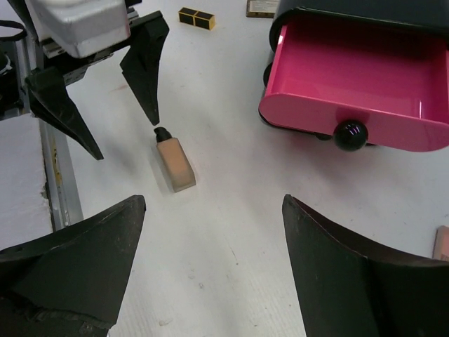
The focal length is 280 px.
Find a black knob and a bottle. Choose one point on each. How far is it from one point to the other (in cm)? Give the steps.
Black knob: pixel (350, 134), depth ≈ 24.0 cm
Bottle: pixel (176, 163), depth ≈ 36.0 cm
Offset in the image plane ≈ 17.5 cm
Depth offset = 36.0 − 24.0 = 12.0 cm
Straight-line distance = √(offset in the image plane² + depth offset²) = √(17.5² + 12.0²) = 21.2 cm
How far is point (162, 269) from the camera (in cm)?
31.9
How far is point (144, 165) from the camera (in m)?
0.395
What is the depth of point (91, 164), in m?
0.395
